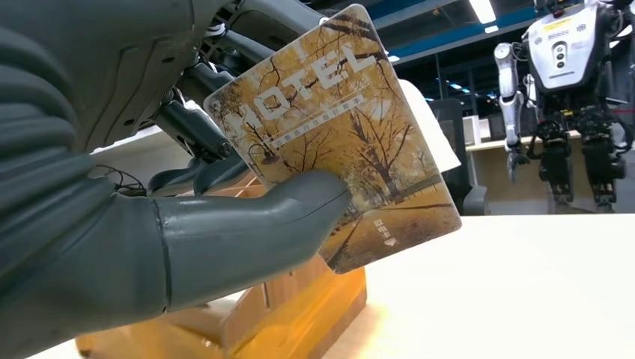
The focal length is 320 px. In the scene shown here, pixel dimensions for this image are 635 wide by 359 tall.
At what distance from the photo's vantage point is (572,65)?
59.30 inches

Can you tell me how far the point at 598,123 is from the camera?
1.514m

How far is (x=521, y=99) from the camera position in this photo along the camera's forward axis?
1794mm

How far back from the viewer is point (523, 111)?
1.818m

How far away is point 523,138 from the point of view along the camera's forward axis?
1.843 meters

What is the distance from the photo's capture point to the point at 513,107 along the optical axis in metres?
1.805

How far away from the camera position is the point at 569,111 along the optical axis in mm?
1603
